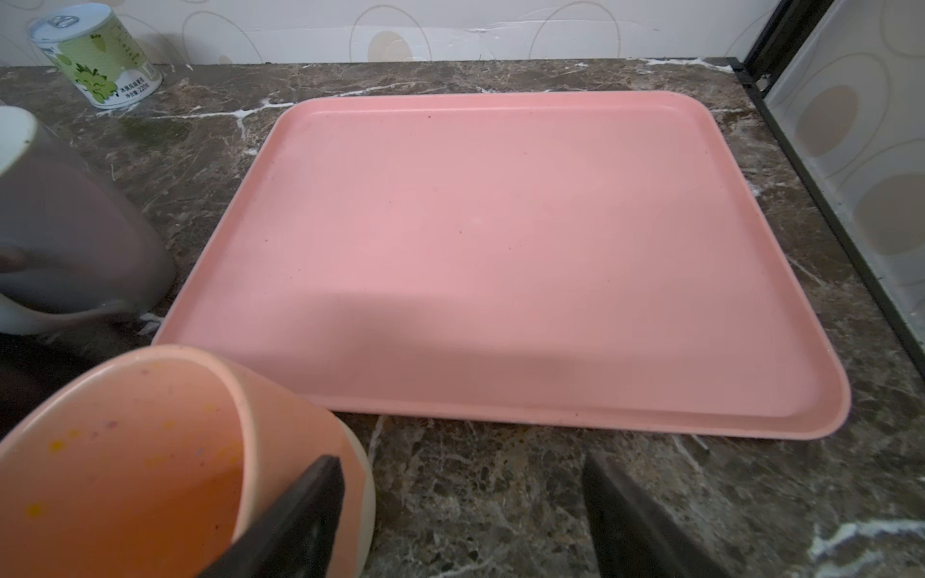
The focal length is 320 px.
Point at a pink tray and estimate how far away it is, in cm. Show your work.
Location: (499, 257)
Edge pixels: (213, 234), (789, 269)
Size in pixels = √((789 − 213)² + (269 − 234)²) = 577 px
Real size ≈ 38.0 cm
Depth = focal length × real size ÷ size in pixels = 320 × 38.0 ÷ 577 = 21.1 cm
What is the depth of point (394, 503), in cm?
15.8
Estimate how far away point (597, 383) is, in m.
0.178
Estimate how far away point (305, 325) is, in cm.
20.5
